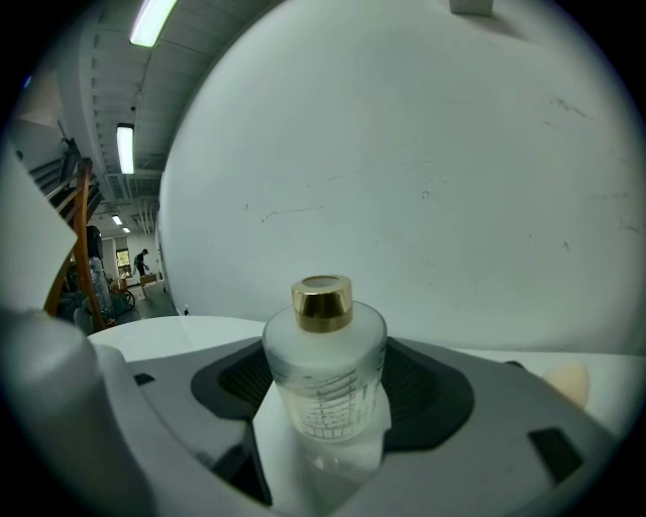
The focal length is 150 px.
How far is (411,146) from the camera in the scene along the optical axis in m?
0.14

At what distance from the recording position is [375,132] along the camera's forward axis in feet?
0.49

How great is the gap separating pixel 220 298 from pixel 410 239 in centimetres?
58.6

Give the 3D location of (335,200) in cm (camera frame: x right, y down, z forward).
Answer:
(1.4, -7.8, 19.6)

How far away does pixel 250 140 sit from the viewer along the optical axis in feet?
0.89

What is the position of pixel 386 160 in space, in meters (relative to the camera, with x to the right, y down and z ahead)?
(0.072, -0.116, 0.153)

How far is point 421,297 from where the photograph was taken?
0.16m

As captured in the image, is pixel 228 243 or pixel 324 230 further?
pixel 228 243

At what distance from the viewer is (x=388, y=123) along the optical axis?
0.462 ft

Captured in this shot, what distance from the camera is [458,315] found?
0.452 ft

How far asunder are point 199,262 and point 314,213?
0.63 meters

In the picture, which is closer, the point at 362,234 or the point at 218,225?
the point at 362,234

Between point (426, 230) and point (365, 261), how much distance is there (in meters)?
0.08

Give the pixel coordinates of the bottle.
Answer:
[326, 380]

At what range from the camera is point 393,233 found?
0.17m

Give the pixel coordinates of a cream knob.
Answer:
[569, 384]

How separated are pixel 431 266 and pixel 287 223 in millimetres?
217

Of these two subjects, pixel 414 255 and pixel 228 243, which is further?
pixel 228 243

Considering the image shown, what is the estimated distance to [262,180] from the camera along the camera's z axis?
0.866ft
